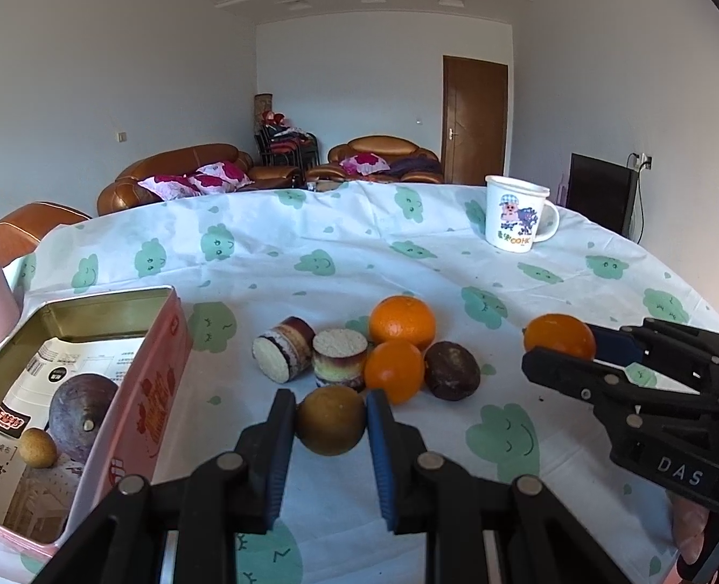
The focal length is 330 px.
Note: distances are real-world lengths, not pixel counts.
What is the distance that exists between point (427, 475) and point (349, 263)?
1.012ft

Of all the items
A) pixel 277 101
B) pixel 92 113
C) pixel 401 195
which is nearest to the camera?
pixel 401 195

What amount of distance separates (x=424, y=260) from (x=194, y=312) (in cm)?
25.6

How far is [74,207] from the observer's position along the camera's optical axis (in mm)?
1747

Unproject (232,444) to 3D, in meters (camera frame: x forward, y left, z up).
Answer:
(0.154, 0.067, -0.082)

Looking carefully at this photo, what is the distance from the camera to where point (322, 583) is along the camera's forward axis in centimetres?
9.2

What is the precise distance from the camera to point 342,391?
11.4cm

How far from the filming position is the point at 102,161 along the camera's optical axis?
1936 mm

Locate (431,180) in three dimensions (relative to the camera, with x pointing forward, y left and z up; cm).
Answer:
(342.6, -80.4, 123.3)

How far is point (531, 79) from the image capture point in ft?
9.73

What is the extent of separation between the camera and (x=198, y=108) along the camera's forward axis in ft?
9.71

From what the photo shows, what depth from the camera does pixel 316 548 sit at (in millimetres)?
107

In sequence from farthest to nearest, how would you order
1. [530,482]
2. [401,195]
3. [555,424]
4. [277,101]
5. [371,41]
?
[277,101], [371,41], [401,195], [555,424], [530,482]

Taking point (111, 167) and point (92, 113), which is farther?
point (111, 167)

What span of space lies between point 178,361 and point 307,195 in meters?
0.32

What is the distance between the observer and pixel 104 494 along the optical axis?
0.08 m

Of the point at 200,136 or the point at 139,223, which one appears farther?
the point at 200,136

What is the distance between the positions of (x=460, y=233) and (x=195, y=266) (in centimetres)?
38.0

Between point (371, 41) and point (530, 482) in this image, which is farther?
point (371, 41)

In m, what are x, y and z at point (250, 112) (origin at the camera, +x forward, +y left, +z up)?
(3.975, 1.474, 2.576)

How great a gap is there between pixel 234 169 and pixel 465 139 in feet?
9.79

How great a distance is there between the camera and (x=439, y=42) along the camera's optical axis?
3387 millimetres

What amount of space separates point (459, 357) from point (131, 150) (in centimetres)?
317.8
